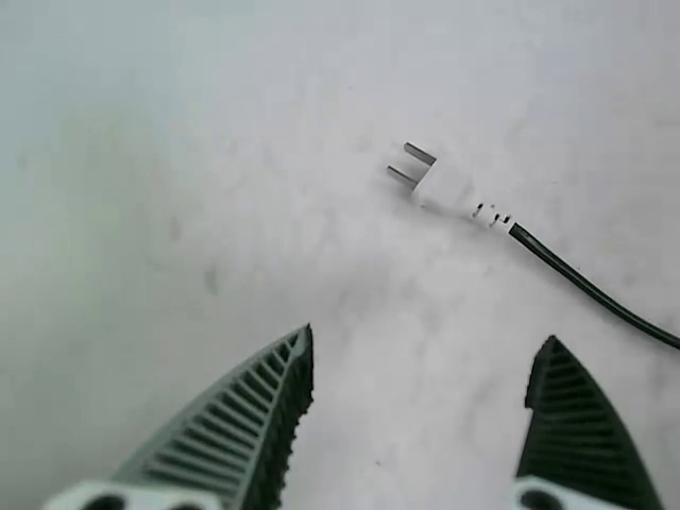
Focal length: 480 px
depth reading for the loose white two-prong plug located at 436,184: 6.5 in.
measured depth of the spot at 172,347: 6.5 in.
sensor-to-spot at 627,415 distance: 6.1 in.
